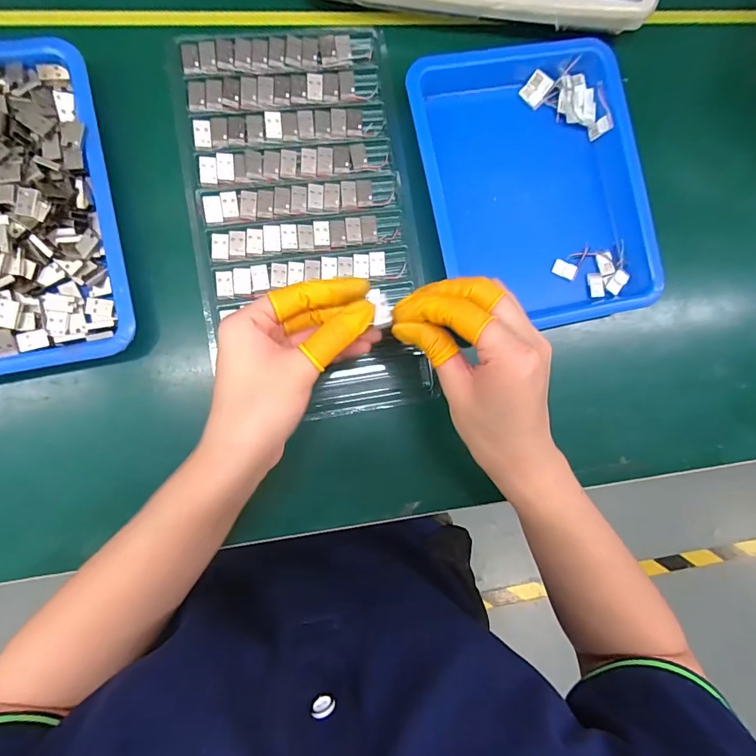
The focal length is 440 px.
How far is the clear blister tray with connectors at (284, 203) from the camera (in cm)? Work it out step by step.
Opposite edges: (274, 32), (332, 417)
Physical size ≈ 29.5 cm
Size in pixels = √((332 − 274)² + (417 − 32)²) = 389 px
Depth = focal length × physical size ÷ size in pixels = 440 × 29.5 ÷ 389 = 33.4 cm
